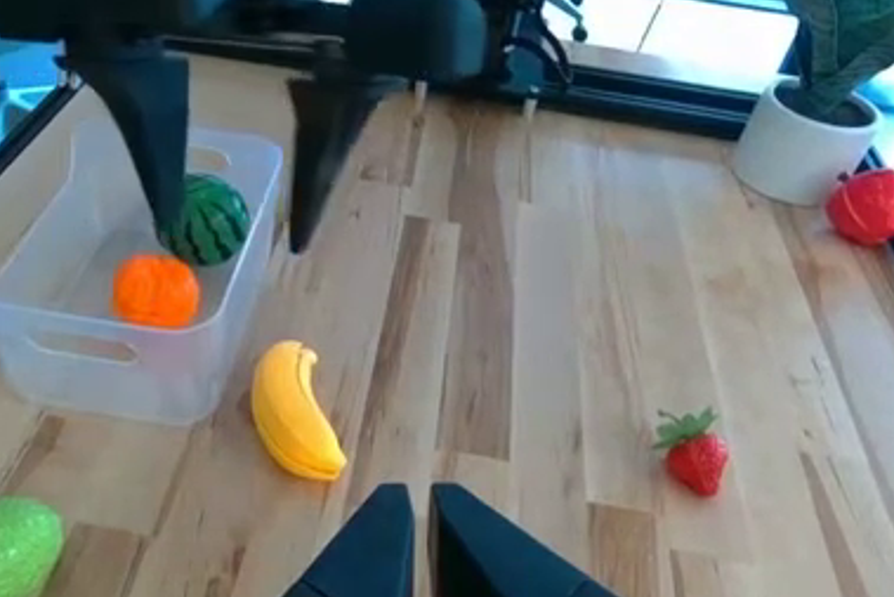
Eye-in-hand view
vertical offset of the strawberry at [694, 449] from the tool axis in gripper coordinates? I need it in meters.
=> 0.13 meters down
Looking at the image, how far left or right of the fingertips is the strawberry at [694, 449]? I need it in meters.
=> 0.19 meters right
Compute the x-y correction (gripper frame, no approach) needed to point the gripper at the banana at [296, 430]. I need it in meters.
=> 0.04 meters left / 0.11 meters down
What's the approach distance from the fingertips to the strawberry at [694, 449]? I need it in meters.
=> about 0.30 meters
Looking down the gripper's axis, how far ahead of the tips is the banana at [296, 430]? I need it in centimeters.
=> about 28 centimeters
